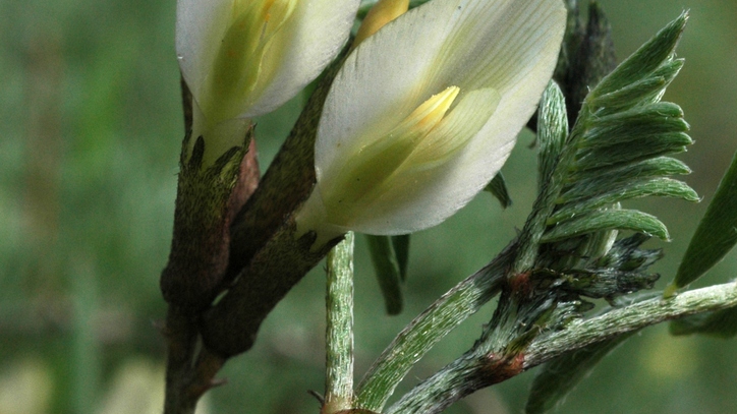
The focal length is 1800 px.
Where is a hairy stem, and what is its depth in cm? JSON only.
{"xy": [340, 326], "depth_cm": 10.2}
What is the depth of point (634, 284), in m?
0.103
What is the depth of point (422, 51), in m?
0.099
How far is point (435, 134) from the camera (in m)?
0.100
